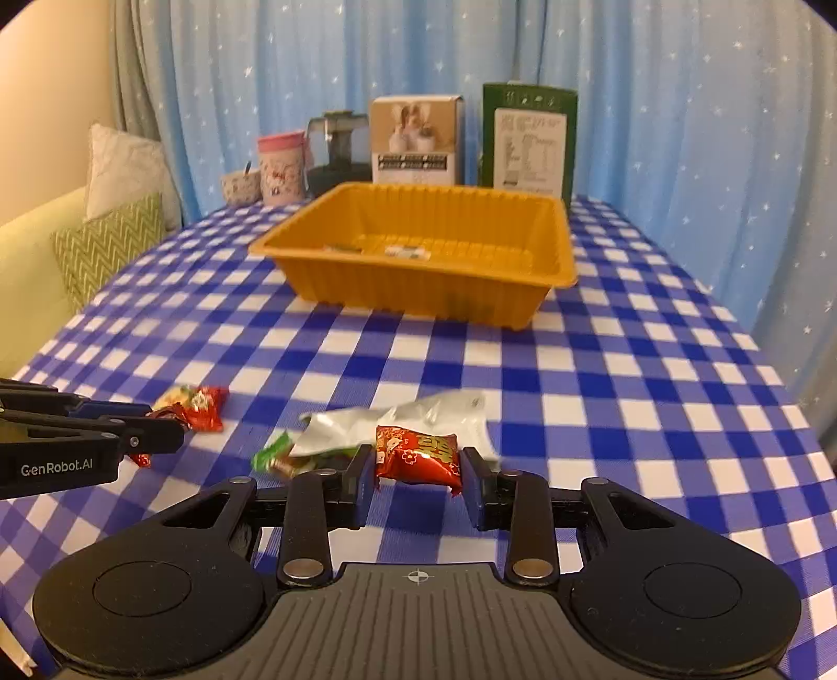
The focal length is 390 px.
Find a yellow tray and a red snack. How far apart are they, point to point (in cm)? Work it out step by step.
Yellow tray: pixel (498, 249), depth ≈ 43.6 cm
Red snack: pixel (411, 456), depth ≈ 13.7 cm
Offset across the image ≈ 19.1 cm
Depth offset = 43.6 - 13.7 = 29.9 cm
Distance = sqrt(offset across the image^2 + depth offset^2) = sqrt(19.1^2 + 29.9^2) = 35.5 cm
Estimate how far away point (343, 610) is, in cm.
4.8
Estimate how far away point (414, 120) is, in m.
0.506
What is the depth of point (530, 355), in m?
0.288
